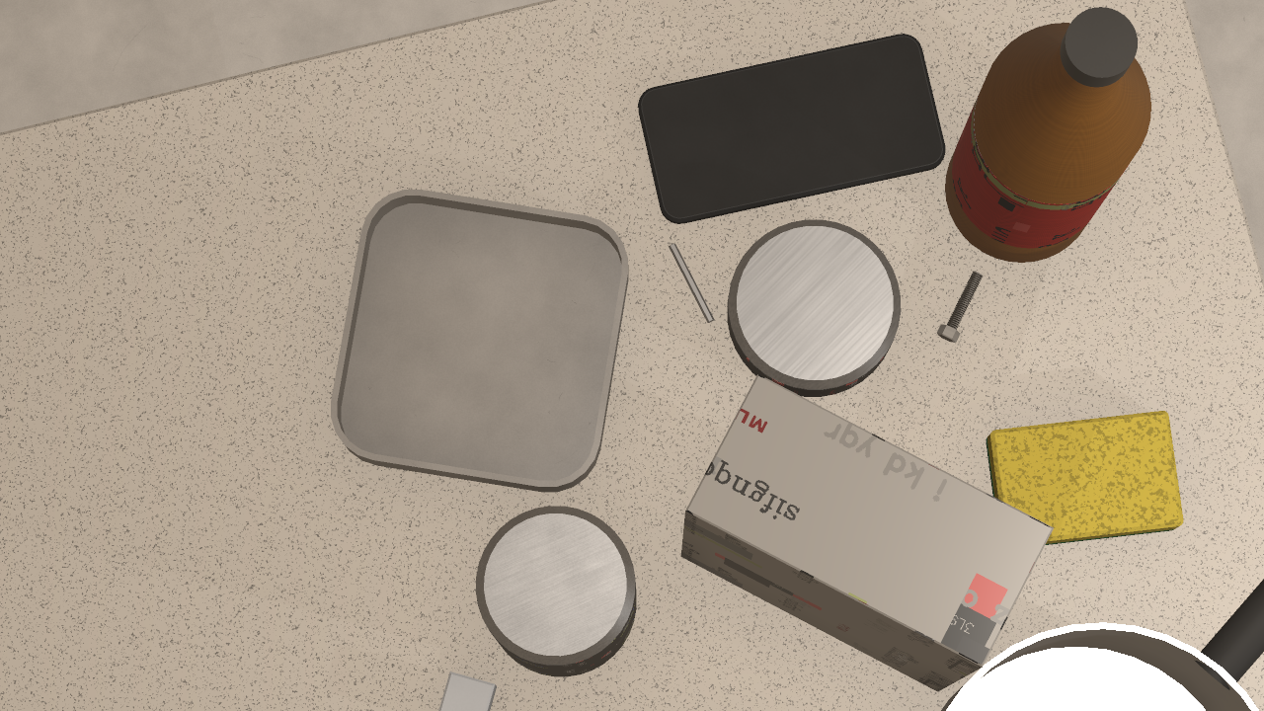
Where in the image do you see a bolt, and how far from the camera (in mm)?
(960, 309), 1627 mm

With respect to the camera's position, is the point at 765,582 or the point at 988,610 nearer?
the point at 988,610

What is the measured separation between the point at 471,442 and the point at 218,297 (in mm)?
148

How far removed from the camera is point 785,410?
1.40 metres

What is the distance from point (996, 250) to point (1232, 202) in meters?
0.13

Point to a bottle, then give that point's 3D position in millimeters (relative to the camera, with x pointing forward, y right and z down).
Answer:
(1049, 136), at (1426, 182, -96)

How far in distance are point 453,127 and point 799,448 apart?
33.5 cm

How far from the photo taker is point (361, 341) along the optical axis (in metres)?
1.63

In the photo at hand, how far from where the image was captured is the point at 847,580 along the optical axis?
1392 mm

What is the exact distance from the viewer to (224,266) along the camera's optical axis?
5.382 feet

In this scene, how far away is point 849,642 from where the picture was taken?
1.59 m

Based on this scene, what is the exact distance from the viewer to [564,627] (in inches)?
59.14

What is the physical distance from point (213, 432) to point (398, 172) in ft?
0.53

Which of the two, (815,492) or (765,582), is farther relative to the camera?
(765,582)

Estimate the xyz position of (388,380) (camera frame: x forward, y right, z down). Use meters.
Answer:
(1.628, -0.121, 0.013)

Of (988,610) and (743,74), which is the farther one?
(743,74)

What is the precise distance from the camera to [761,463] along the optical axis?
4.594 feet

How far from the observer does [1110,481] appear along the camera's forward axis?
1.60 metres

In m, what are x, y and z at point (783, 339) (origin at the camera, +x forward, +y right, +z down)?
(1.598, 0.074, -0.008)
